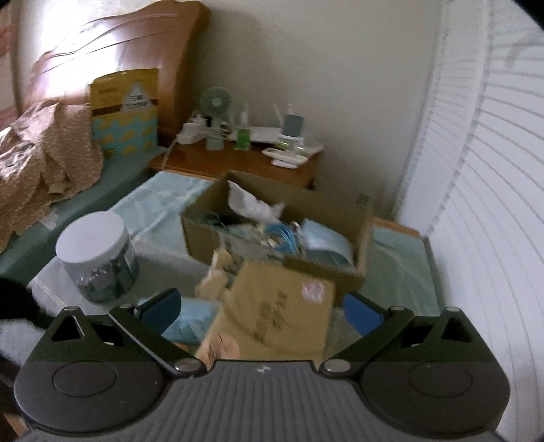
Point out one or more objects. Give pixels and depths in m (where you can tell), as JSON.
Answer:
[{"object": "open cardboard box", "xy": [200, 235], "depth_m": 0.291}, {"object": "closed tan carton", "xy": [275, 306], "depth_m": 0.211}, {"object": "brown patterned blanket", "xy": [44, 149]}, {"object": "wooden nightstand", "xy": [238, 159], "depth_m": 0.742}]

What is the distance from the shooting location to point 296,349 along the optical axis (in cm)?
18.0

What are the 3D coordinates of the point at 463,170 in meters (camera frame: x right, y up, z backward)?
(0.342, 0.108, -0.325)

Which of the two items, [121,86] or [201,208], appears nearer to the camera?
[201,208]

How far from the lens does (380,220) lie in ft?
1.44

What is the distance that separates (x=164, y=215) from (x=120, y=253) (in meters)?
0.16

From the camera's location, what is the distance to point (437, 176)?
1.685 feet

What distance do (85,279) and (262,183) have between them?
0.912 ft

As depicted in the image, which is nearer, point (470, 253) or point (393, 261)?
point (470, 253)

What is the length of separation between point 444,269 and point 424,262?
38 mm

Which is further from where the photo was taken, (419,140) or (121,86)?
(419,140)

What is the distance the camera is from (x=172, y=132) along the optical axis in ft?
2.73

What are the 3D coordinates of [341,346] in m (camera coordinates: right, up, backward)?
(0.082, -0.119, -0.239)

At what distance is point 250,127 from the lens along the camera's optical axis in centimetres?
90.1

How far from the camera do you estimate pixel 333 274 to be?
0.25 m

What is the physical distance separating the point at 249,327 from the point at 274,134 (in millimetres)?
776

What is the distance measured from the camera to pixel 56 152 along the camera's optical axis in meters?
0.56

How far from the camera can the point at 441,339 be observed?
0.202ft
